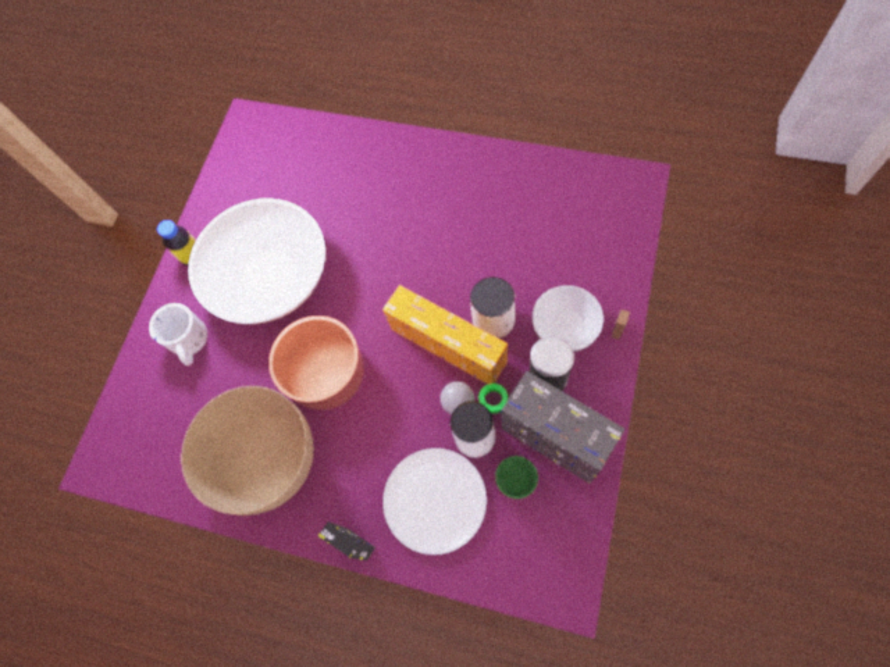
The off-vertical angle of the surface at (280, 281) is 90°.
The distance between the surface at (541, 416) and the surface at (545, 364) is 85 millimeters.
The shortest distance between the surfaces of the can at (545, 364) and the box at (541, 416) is 12 millimeters.
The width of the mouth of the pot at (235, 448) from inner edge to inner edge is 200 millimeters.
